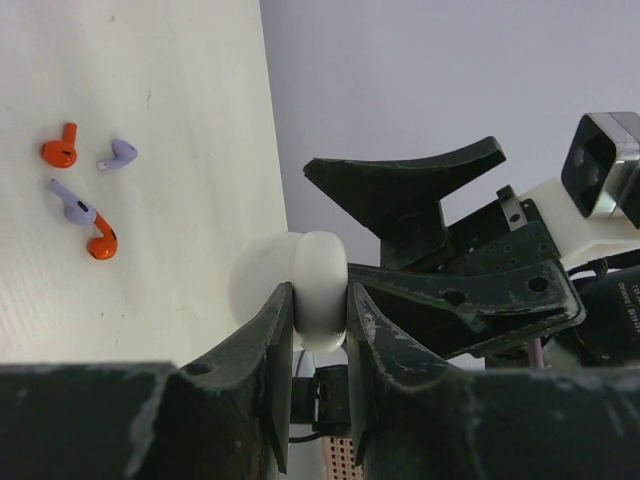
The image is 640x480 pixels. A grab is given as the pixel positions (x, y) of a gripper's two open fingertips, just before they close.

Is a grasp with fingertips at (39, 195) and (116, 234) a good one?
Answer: No

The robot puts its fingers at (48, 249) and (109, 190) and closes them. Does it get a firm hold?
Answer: Yes

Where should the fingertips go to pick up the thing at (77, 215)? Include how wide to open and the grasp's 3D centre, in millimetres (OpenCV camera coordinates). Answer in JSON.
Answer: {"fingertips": [[61, 237], [101, 200]], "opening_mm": 40, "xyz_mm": [-147, -13, 233]}

